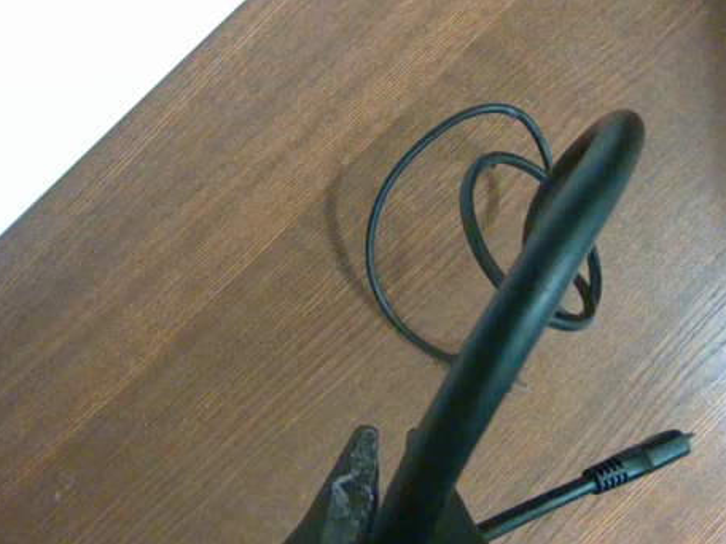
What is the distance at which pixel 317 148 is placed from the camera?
370 mm

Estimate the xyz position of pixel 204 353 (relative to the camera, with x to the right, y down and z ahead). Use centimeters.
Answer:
(-10.9, 5.7, 36.6)

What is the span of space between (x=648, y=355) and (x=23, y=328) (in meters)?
0.43

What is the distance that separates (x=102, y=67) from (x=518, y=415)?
1.164 feet

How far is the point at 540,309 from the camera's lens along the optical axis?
60 mm

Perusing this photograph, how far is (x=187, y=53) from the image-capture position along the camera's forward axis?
39.0 centimetres

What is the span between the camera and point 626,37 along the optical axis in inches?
13.70

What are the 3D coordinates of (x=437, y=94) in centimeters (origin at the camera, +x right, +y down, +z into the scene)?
(5.3, -12.5, 36.2)

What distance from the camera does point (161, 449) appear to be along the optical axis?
363 mm

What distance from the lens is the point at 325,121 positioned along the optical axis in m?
0.37

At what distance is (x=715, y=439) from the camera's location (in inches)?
12.34

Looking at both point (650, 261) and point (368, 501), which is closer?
point (368, 501)

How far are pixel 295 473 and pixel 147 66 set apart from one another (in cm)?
30.0

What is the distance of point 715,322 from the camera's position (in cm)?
32.1

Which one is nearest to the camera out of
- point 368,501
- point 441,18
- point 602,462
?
point 368,501

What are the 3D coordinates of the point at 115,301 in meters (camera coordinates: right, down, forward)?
(-0.175, 0.021, 0.379)

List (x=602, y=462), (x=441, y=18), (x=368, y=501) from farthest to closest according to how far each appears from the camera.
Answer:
1. (x=441, y=18)
2. (x=602, y=462)
3. (x=368, y=501)

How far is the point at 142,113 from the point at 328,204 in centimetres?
15.6

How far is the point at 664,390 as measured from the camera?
12.63 inches

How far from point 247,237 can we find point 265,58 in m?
0.13

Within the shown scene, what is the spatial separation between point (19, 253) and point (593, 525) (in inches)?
17.30

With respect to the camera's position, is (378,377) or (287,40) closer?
(378,377)

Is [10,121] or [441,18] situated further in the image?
[441,18]
